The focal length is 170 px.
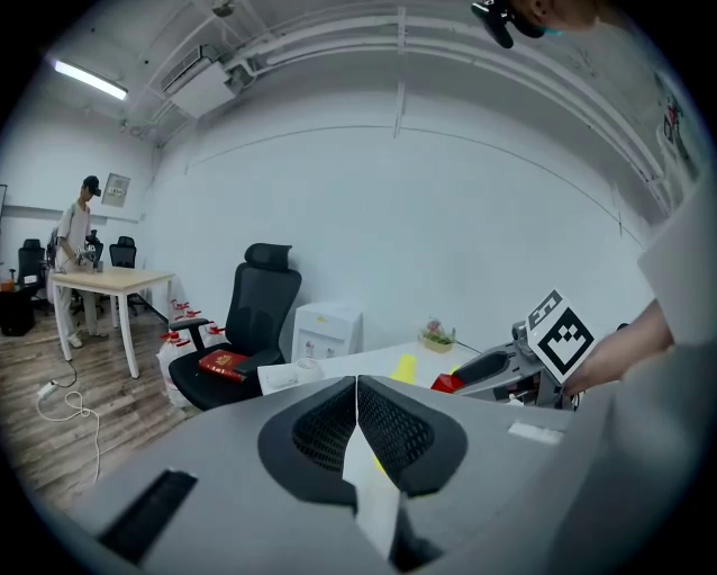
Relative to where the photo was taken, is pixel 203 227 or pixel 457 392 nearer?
pixel 457 392

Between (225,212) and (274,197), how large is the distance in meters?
0.582

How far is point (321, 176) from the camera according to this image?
106.1cm

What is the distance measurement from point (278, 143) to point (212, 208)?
34.78 inches

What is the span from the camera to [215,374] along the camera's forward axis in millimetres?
649

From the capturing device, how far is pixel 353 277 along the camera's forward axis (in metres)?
1.054

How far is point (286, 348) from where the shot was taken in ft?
3.514

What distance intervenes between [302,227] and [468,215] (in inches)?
42.63

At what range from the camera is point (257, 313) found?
0.947 metres

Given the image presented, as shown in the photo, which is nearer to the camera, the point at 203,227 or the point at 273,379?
the point at 273,379

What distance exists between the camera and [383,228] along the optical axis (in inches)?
39.61

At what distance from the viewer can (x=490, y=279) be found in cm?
90.1

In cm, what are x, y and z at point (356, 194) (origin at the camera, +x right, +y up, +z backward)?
(-1.1, 60.9, -102.5)

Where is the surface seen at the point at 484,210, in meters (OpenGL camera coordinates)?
(0.804, 0.490, -0.883)

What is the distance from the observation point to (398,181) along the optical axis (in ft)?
3.193

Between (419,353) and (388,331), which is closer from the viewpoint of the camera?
(419,353)

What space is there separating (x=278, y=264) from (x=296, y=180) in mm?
672

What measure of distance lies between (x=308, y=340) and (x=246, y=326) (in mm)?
475

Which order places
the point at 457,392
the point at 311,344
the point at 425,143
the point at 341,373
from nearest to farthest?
the point at 457,392, the point at 341,373, the point at 311,344, the point at 425,143

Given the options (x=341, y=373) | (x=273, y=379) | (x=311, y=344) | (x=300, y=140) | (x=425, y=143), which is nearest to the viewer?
(x=273, y=379)

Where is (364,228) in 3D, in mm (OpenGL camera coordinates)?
(39, 366, -1027)

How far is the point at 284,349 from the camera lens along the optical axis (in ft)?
3.519

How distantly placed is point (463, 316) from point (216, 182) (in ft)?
8.068
